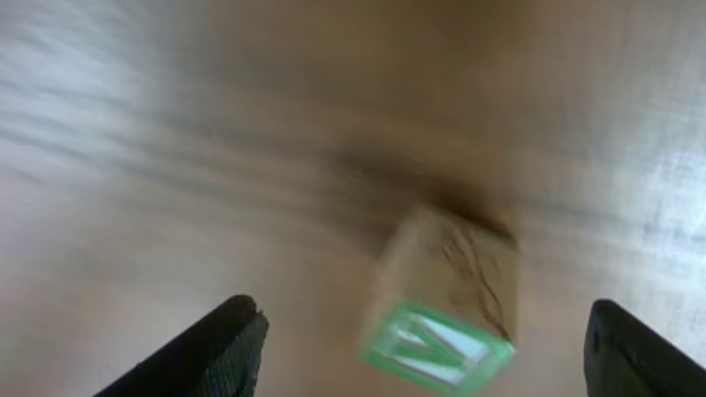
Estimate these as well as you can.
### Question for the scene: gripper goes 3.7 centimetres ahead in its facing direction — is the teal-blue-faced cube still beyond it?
no

